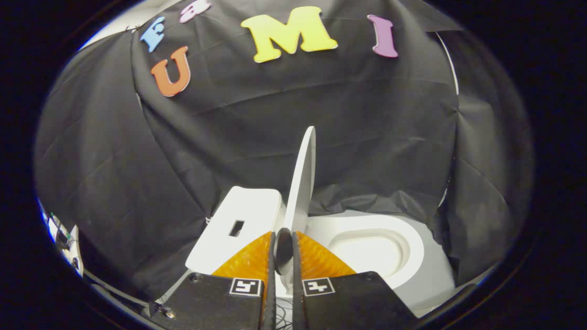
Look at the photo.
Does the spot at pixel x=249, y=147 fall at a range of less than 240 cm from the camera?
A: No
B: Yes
B: Yes
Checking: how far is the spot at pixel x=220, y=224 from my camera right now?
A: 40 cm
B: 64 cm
A: 40 cm
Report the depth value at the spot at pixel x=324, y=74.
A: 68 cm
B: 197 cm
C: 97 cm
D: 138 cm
A: 68 cm
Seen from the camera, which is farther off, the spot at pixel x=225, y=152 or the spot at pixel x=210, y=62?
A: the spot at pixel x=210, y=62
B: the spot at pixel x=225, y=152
B: the spot at pixel x=225, y=152
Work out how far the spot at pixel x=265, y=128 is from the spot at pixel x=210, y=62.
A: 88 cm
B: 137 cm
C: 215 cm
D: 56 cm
D: 56 cm
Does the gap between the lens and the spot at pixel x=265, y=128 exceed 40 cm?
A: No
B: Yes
B: Yes
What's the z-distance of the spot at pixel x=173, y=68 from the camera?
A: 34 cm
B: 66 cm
B: 66 cm
